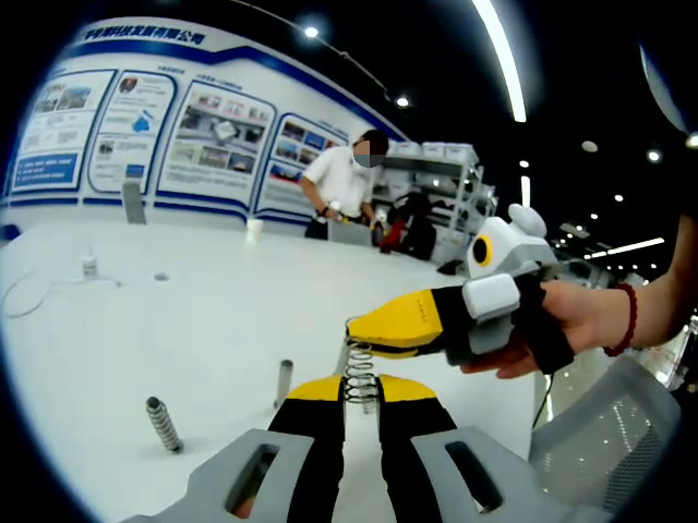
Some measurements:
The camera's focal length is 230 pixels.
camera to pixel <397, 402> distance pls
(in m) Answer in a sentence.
In camera coordinates, pixel <397, 402> has a depth of 0.08 m.
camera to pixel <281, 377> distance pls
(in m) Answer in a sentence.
In camera coordinates, pixel <281, 377> has a depth of 0.17 m.
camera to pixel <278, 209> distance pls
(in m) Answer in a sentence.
In camera coordinates, pixel <278, 209> has a depth of 2.33 m.
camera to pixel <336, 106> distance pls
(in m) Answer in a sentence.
In camera coordinates, pixel <336, 106> has a depth of 2.28 m.
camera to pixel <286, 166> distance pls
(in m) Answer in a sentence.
In camera coordinates, pixel <286, 166> has a depth of 2.19 m.
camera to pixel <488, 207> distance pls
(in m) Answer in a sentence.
In camera coordinates, pixel <488, 207> has a depth of 3.08 m.
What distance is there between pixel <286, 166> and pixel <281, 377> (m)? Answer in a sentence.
As the crow flies, pixel <286, 166> to pixel <281, 377> is 2.41 m.
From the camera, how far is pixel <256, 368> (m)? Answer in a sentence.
The camera is separated from pixel <256, 368> by 0.23 m.
